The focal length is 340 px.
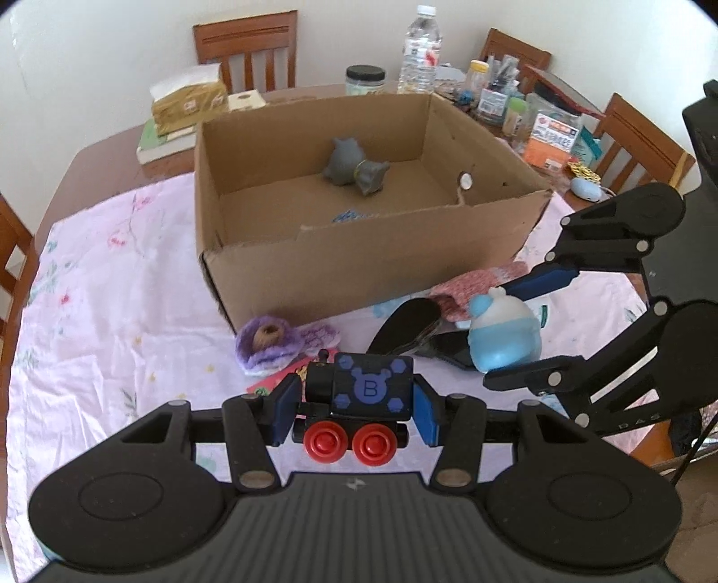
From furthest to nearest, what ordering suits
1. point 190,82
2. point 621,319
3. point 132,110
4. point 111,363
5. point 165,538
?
1. point 132,110
2. point 190,82
3. point 621,319
4. point 111,363
5. point 165,538

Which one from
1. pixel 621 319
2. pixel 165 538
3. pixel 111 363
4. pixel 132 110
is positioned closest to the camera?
pixel 165 538

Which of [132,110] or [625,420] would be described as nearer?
[625,420]

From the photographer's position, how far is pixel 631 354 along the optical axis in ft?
0.356

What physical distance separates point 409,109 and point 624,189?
3.100ft

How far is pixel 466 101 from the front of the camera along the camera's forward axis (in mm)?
600

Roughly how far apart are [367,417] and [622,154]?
1.220 meters

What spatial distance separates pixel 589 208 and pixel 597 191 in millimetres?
393

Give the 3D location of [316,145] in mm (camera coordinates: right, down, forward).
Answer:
(-47, -187, 366)

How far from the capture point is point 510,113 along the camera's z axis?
1.668 feet

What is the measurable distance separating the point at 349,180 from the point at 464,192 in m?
0.139

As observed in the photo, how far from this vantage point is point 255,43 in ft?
2.945

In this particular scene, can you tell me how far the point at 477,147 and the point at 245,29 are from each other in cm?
109.1

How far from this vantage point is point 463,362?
0.255 metres

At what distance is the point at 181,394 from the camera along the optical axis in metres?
0.232

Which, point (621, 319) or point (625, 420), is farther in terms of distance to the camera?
point (621, 319)

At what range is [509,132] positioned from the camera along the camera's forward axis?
0.530m

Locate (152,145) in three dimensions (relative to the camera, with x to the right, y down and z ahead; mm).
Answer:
(-324, -251, 419)

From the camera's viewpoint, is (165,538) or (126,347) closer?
(165,538)

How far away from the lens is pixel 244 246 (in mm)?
182

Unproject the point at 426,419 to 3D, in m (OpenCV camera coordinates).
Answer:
(0.025, 0.042, 0.112)

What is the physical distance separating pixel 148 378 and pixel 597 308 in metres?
0.458

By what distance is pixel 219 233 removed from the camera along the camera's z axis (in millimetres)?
281
